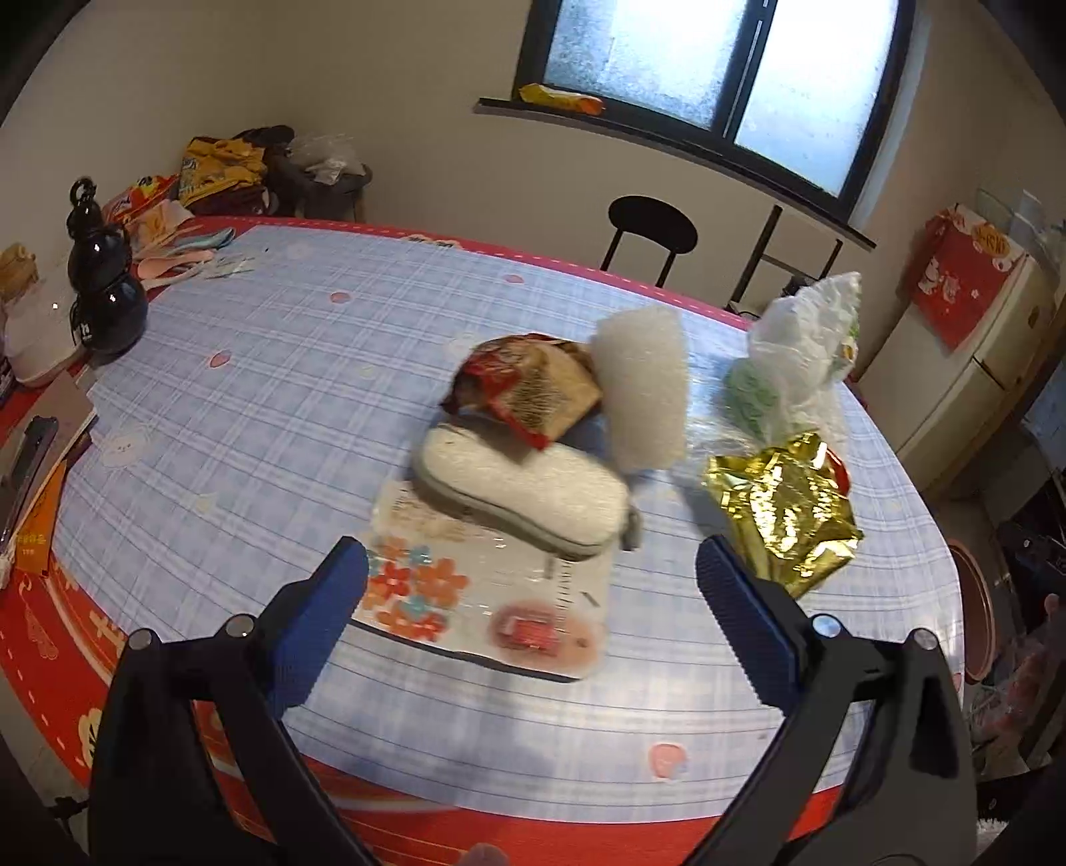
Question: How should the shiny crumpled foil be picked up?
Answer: Pinch it lightly by a raised fold so that it doesn't tear or get crushed further.

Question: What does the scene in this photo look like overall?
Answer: A two-jawed gripper reaches over a table covered with a blue plaid cloth that has a red border. Various packets, wrappers and a zipped case are gathered near the middle, with more clutter along the left edge. Behind the table are a pale wall, a dark-framed window and a black chair.

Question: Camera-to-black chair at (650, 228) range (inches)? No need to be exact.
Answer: ~38 in

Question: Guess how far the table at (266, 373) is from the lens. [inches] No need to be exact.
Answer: ~13 in

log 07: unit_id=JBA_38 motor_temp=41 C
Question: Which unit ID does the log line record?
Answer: The log line records the unit ID JBA_38.

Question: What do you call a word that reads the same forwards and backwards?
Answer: A palindrome

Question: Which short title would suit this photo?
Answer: Gripper Over a Cluttered Table

